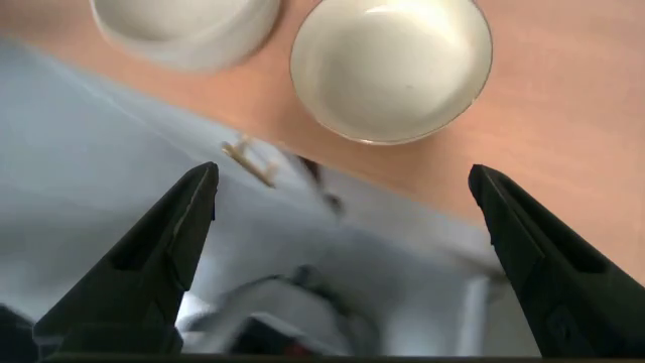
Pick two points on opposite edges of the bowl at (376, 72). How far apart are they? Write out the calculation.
Physical size ~ 14.8 cm
Endpoints: (291, 72), (488, 72)
Size in pixels = 488 - 291 = 197 px
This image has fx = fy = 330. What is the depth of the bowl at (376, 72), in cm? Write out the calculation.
Distance from the camera = focal length * physical size / size in pixels = 330 * 14.8 / 197 = 24.8 cm
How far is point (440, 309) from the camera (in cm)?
90.3
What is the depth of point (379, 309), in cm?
93.5
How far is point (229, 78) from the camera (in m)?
0.291
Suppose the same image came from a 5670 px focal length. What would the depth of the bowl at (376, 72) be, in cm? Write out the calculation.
Distance from the camera = focal length * physical size / size in pixels = 5670 * 14.8 / 197 = 426.0 cm
